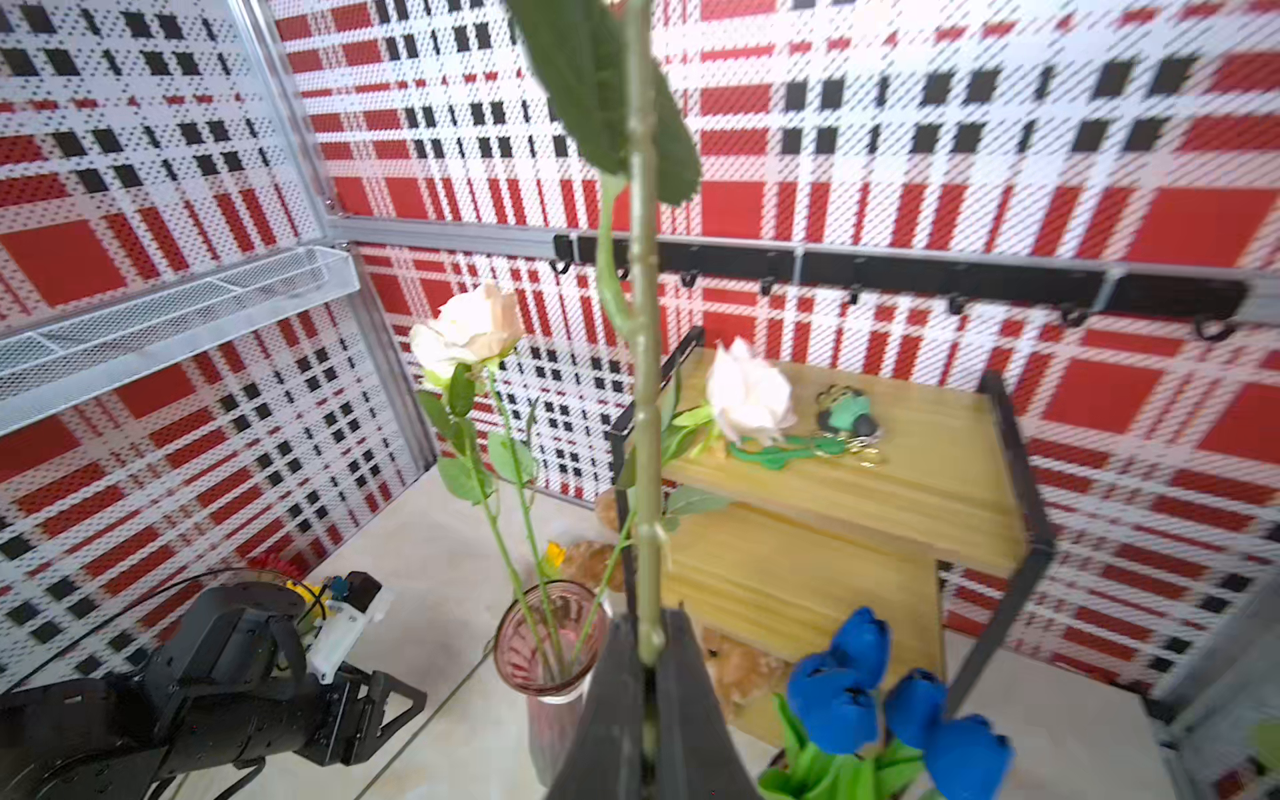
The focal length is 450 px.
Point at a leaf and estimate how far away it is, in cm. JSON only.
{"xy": [500, 443], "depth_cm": 41.5}
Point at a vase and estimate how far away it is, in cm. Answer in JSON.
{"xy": [553, 693], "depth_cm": 36.1}
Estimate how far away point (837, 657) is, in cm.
28.4
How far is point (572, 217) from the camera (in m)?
0.558
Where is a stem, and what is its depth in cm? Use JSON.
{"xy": [553, 631], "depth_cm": 43.7}
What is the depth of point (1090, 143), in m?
0.344
